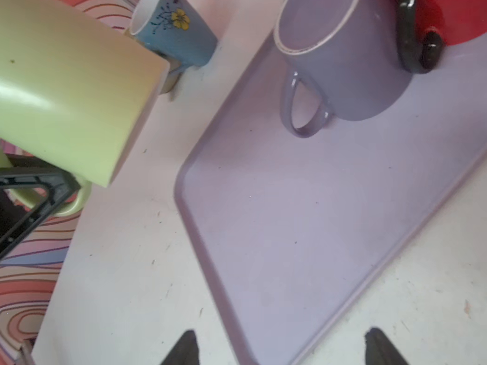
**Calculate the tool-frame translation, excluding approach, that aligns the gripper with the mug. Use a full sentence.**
For the TCP to aim directly at the mug, the required in-plane correction is 117 mm to the left and 60 mm up.

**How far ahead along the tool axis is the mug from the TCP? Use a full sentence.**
Counting only the direction the gripper points, the mug is ahead of the jaw tips by 92 mm.

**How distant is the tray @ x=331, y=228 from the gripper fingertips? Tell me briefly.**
Measured from the fingertips, the tray is 166 mm away.

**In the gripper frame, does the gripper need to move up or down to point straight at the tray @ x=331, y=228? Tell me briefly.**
It's down.

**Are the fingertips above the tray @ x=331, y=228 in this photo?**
No.

